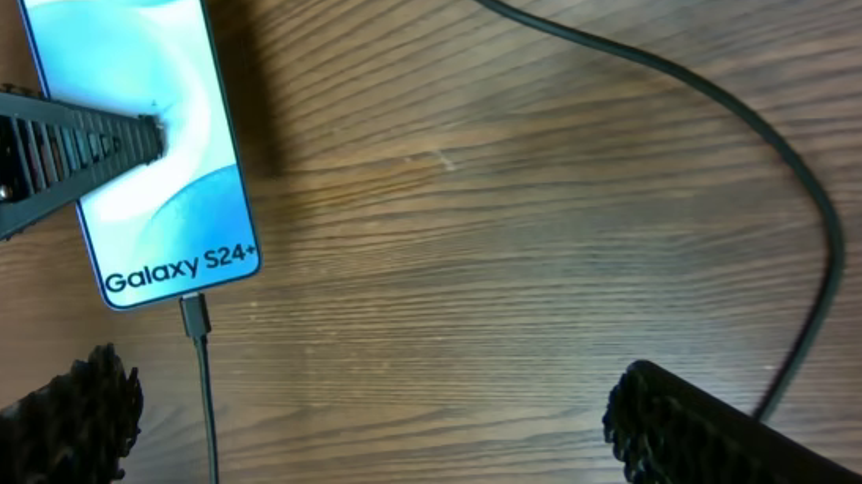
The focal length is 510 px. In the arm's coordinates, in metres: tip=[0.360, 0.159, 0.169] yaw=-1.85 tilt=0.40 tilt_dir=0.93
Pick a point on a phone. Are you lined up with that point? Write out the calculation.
Phone: at (115, 21)
Where the gripper would land: (519, 173)
Offset right in the image ≈ -0.171 m
Offset up in the image ≈ 0.070 m
Image right, in the arm's axes = (cos(yaw), sin(yaw)) = (cos(-1.85), sin(-1.85)) = (-0.276, -0.961)
Image up, in the arm's axes = (-sin(yaw), cos(yaw)) = (0.961, -0.276)
Move = offset right × image right + offset up × image up = -0.171 × (-0.276, -0.961) + 0.070 × (0.961, -0.276) = (0.114, 0.145) m
New position = tip + move = (0.360, 0.159) + (0.114, 0.145) = (0.474, 0.304) m
Length of the move = √(0.114² + 0.145²) = 0.184 m
Lined up (within 0.02 m)? 0.184 ≥ 0.02, so no
